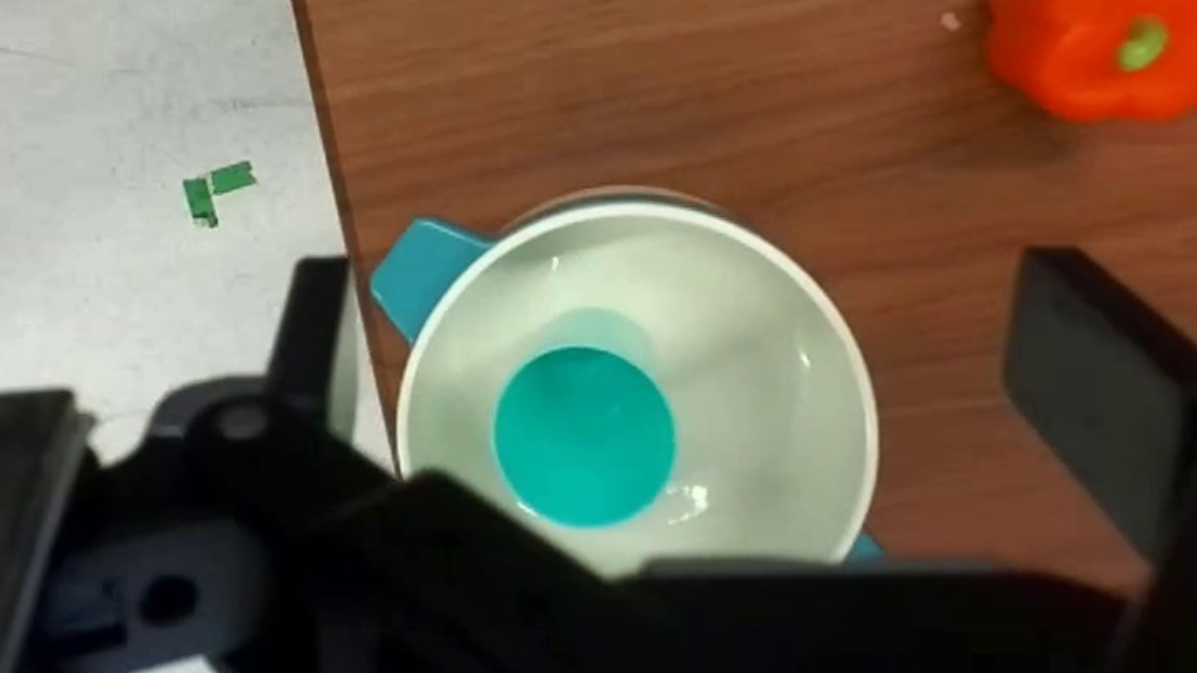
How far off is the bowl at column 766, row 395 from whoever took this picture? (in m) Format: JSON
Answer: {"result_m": 0.369}
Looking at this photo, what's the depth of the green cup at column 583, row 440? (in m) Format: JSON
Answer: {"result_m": 0.366}
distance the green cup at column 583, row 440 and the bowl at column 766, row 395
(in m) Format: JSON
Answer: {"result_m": 0.058}
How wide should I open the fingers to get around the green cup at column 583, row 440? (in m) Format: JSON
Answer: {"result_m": 0.055}
